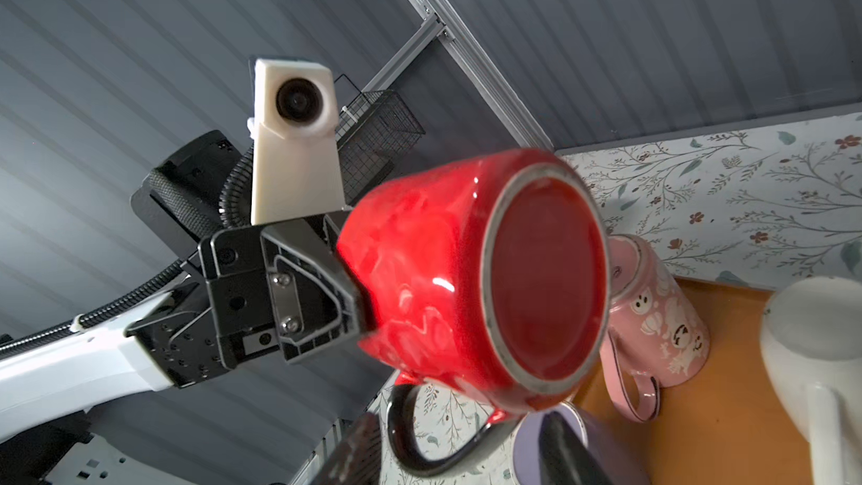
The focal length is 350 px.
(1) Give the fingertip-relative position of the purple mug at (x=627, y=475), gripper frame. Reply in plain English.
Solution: 127 mm to the right, 194 mm down and 105 mm forward from the fingertips.
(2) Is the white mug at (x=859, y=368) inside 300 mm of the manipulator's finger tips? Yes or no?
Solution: Yes.
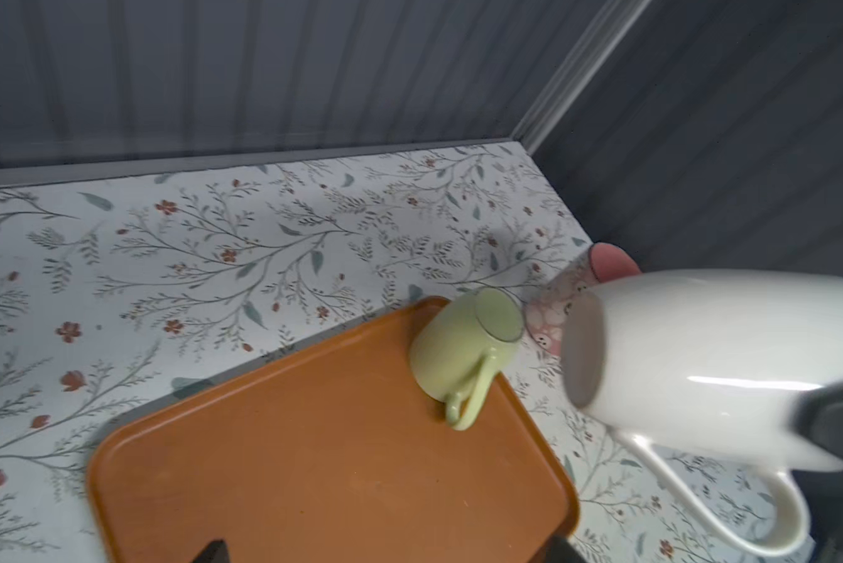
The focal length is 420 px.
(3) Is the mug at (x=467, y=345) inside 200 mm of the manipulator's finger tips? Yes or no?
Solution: No.
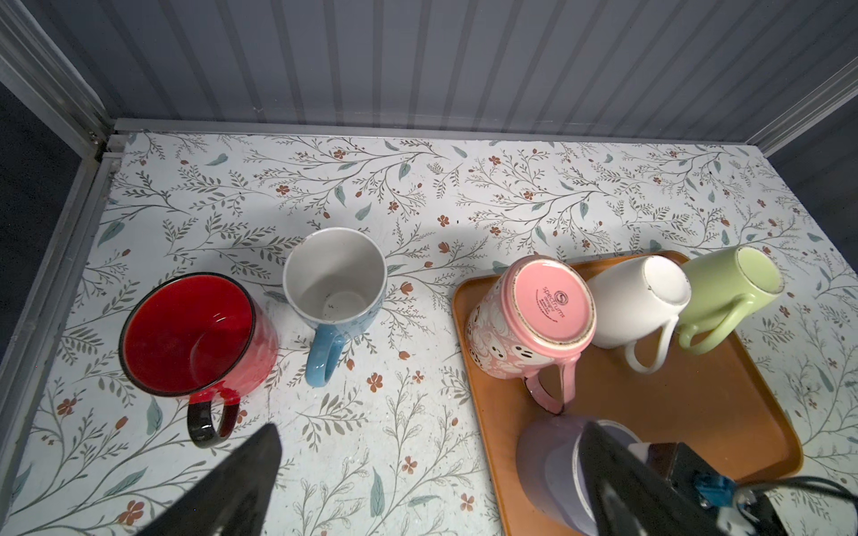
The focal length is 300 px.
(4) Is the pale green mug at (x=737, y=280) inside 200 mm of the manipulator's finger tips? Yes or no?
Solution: No.
